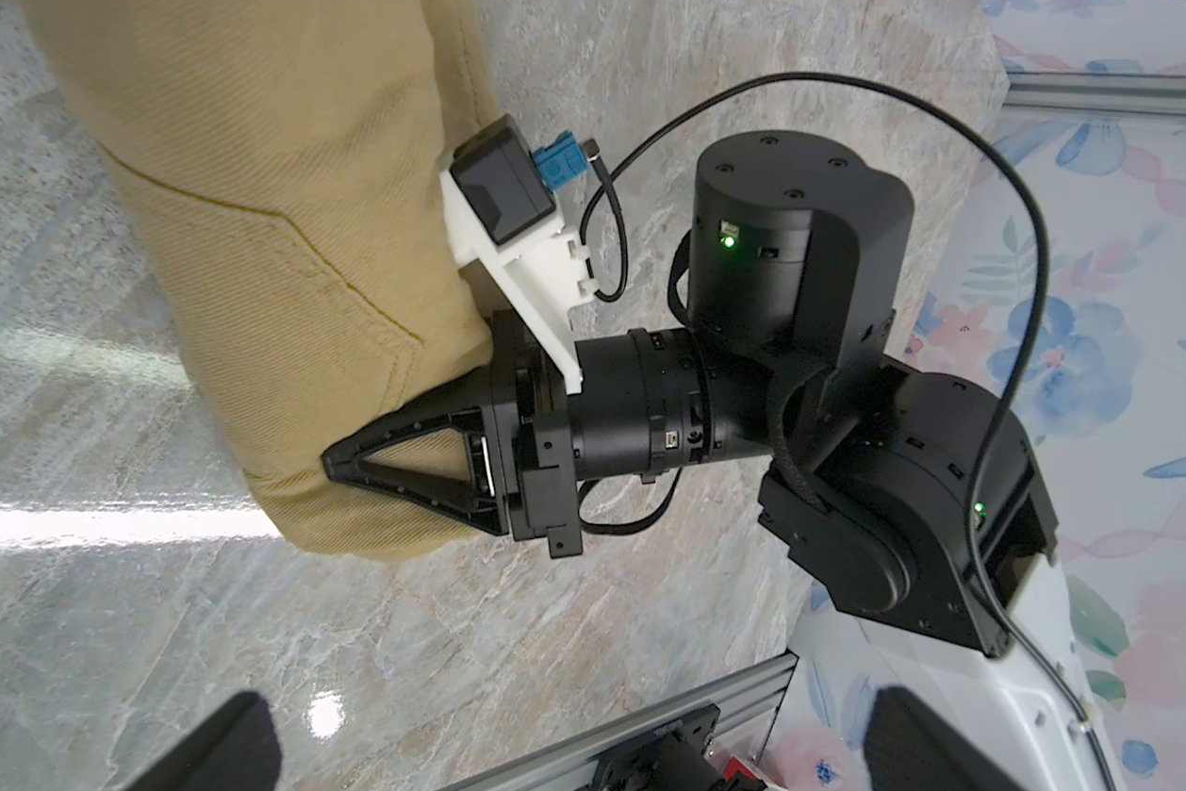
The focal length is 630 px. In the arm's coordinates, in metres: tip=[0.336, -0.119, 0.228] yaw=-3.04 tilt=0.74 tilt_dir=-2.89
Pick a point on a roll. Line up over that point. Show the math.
Roll: pixel (270, 119)
Going straight down, the gripper lands at: (246, 385)
Offset right in the image ≈ 0.008 m
Offset up in the image ≈ 0.076 m
Image right, in the arm's axes = (cos(yaw), sin(yaw)) = (cos(-3.04), sin(-3.04)) = (-0.995, -0.101)
Image up, in the arm's axes = (-sin(yaw), cos(yaw)) = (0.101, -0.995)
Move = offset right × image right + offset up × image up = 0.008 × (-0.995, -0.101) + 0.076 × (0.101, -0.995) = (0.000, -0.076) m
Goal = tip + move = (0.336, -0.119) + (0.000, -0.076) = (0.336, -0.195) m
Distance to move = √(0.000² + (-0.076)²) = 0.076 m
Lined up before moving (within 0.02 m)? 0.076 ≥ 0.02, so no
